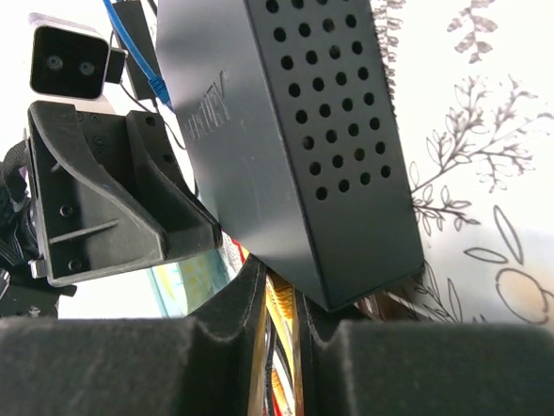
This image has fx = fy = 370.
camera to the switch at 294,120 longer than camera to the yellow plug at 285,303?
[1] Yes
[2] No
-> 2
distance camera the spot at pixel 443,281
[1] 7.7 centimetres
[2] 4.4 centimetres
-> 1
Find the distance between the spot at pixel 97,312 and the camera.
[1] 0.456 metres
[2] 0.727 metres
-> 2
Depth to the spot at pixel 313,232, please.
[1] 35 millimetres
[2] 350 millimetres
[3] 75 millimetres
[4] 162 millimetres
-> 3
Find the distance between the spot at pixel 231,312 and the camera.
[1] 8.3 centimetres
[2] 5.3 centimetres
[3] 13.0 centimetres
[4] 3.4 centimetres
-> 1
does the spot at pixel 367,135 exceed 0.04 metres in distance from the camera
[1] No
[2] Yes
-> 2
